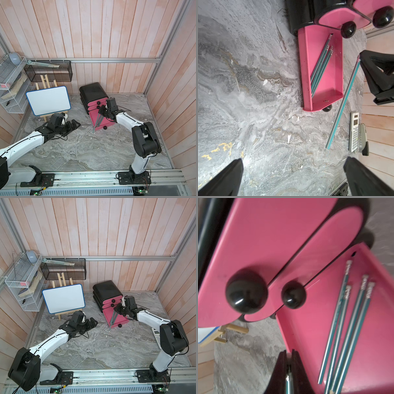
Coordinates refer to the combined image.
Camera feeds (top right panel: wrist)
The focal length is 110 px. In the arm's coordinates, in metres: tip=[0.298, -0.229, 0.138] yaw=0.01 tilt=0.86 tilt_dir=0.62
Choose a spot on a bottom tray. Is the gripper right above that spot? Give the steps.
Bottom tray: at (305, 76)
Where the gripper would land: (243, 131)
Error right in the picture ≈ 0.119 m
Error up in the picture ≈ 0.096 m
Picture right, in the arm's axes = (cos(yaw), sin(yaw)) = (cos(0.01), sin(0.01)) = (1.000, 0.010)
Picture up, in the arm's axes = (-sin(yaw), cos(yaw)) = (-0.010, 1.000)
Move = error right × picture right + error up × picture up = 0.119 × (1.000, 0.010) + 0.096 × (-0.010, 1.000) = (0.118, 0.097) m
Goal = tip + move = (0.298, -0.229) + (0.118, 0.097) = (0.416, -0.132) m
Length of the move = √(0.118² + 0.097²) = 0.153 m
Lined up (within 0.02 m)? 0.153 ≥ 0.02, so no
